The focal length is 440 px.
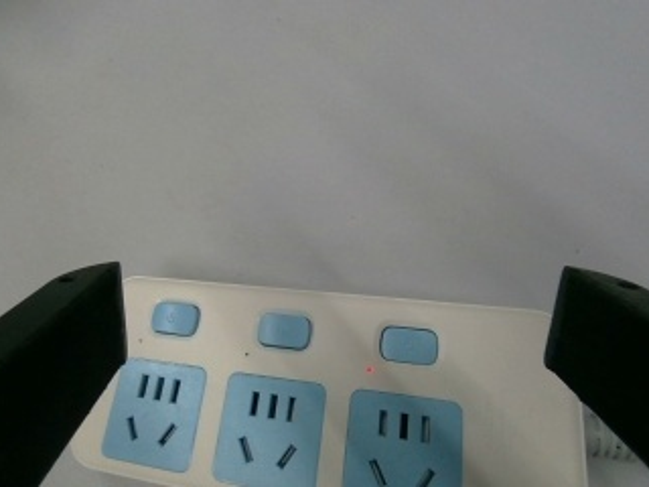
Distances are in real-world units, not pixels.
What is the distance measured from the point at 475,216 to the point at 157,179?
0.152m

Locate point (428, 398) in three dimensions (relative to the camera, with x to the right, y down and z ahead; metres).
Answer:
(0.032, 0.047, 0.137)

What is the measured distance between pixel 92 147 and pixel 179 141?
5.3cm

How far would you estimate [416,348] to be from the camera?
0.471 ft

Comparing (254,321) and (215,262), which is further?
(215,262)

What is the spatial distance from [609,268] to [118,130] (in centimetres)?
23.9

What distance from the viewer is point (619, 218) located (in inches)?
6.96

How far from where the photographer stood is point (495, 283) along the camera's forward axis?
0.575ft

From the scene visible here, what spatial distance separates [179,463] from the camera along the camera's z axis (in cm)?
14.1

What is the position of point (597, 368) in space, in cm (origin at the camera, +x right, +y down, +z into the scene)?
(5.0, 2.3, 8.4)

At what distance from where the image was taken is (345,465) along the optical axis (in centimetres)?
13.4

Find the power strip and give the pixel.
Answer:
[307, 390]

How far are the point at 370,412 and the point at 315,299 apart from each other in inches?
1.61

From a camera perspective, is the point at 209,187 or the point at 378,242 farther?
the point at 209,187

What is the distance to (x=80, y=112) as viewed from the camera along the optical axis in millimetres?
245

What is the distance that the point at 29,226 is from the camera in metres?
0.222

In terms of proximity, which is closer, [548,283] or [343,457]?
[343,457]

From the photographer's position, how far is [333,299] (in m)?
0.154
